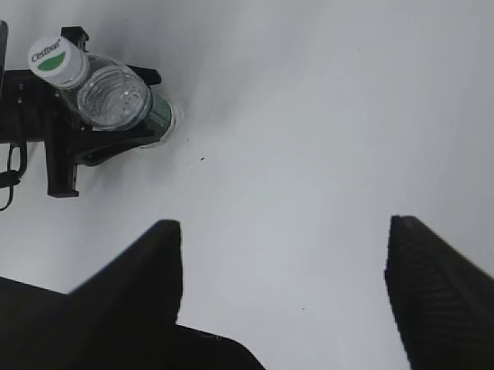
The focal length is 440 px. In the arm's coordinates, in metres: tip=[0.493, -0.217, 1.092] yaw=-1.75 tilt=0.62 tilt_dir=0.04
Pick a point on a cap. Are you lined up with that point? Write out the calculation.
Cap: pixel (57, 61)
Spot straight below the gripper: (329, 240)
Error right in the picture ≈ -0.179 m
Error up in the picture ≈ 0.126 m
Picture right, in the arm's axes = (cos(yaw), sin(yaw)) = (cos(-1.75), sin(-1.75)) = (-0.178, -0.984)
Picture up, in the arm's axes = (-sin(yaw), cos(yaw)) = (0.984, -0.178)
Move = error right · picture right + error up · picture up = -0.179 · (-0.178, -0.984) + 0.126 · (0.984, -0.178) = (0.156, 0.154) m
Target = tip + move = (0.493, -0.217) + (0.156, 0.154) = (0.649, -0.063) m
Length of the move = √(0.156² + 0.154²) = 0.219 m
Lined up (within 0.02 m)? 0.219 ≥ 0.02, so no
